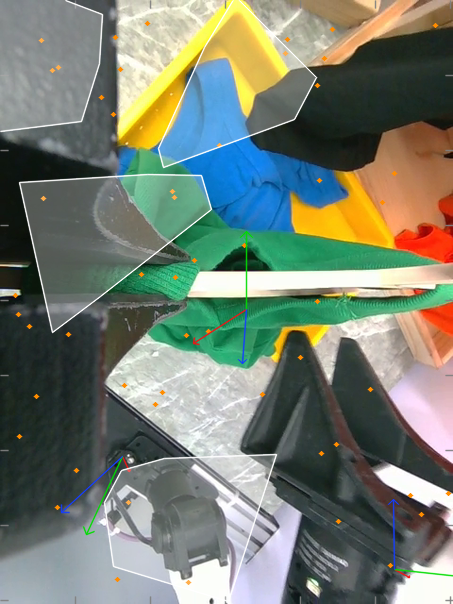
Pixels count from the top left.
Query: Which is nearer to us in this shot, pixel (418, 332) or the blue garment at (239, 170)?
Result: blue garment at (239, 170)
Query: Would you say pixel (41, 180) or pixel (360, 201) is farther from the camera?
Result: pixel (360, 201)
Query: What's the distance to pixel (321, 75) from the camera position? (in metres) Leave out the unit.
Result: 0.317
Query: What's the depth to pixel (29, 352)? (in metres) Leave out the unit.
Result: 0.030
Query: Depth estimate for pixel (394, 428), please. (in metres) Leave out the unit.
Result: 0.248
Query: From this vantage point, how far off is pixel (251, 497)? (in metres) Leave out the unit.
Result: 0.660
